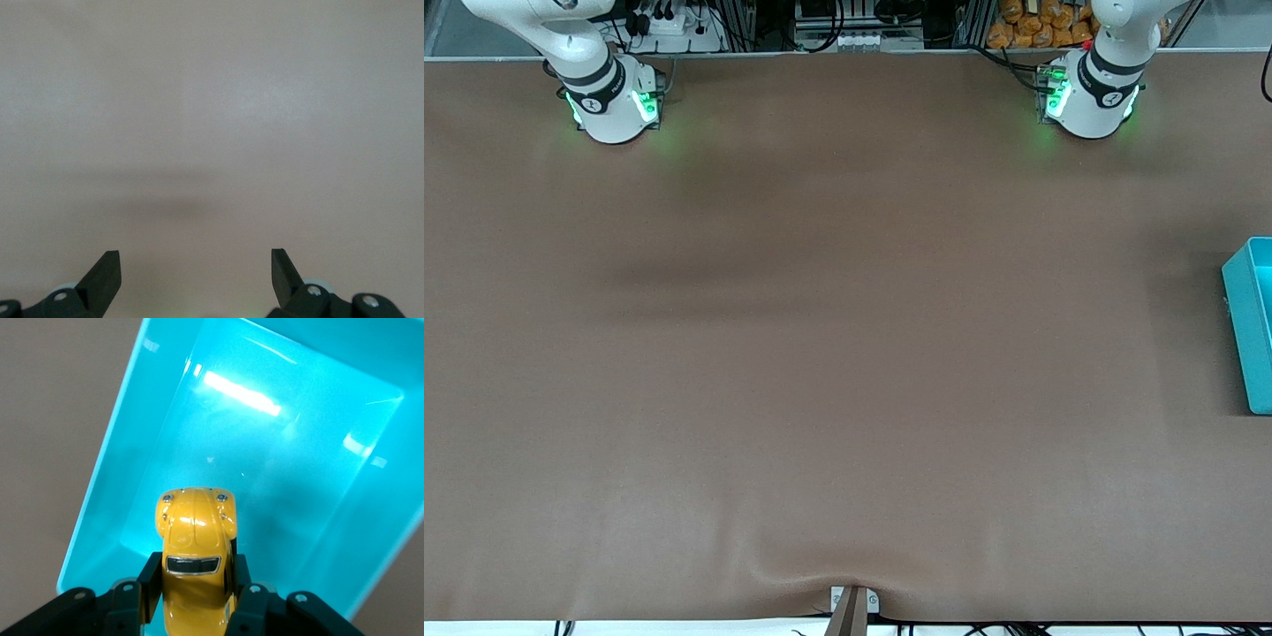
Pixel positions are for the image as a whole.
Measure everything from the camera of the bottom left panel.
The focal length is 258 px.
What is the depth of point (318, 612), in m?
0.099
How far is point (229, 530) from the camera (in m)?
0.143
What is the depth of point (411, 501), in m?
0.195
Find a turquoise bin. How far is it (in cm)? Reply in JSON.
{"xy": [106, 497], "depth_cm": 24.5}
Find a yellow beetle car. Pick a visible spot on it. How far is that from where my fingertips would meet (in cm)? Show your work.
Where the fingertips would meet: at (198, 576), depth ≈ 16.4 cm
Yellow beetle car: at (195, 557), depth ≈ 13.5 cm
Forward = object depth - fingertip depth = 13.5 - 16.4 = -2.9 cm
Right of the fingertips ≈ 0.1 cm
Down from the fingertips ≈ -2.1 cm
Straight-line distance = sqrt(forward^2 + right^2 + down^2) = sqrt((-2.9)^2 + 0.1^2 + (-2.1)^2) = 3.6 cm
